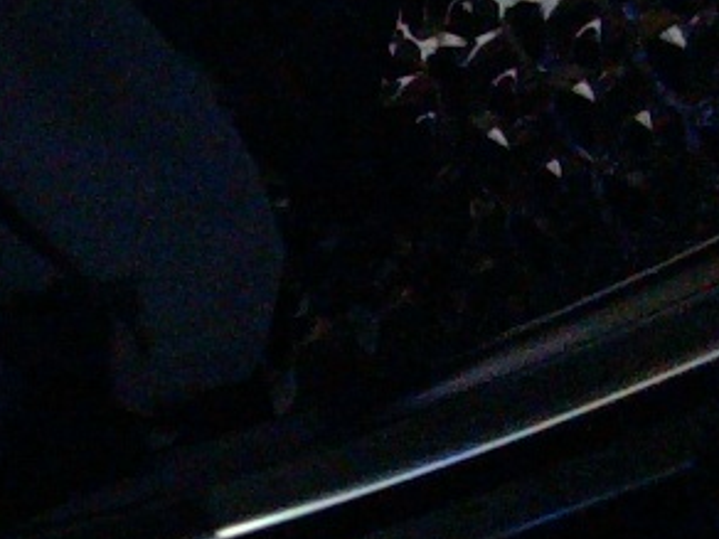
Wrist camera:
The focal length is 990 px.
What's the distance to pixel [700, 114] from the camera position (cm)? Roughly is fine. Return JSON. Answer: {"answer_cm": 29}
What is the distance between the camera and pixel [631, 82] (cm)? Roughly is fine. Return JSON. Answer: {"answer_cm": 30}
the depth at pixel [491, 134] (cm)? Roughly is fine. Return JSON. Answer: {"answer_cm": 32}
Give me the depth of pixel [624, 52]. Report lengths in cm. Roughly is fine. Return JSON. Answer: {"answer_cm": 31}
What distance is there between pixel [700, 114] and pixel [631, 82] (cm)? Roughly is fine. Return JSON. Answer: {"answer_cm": 2}
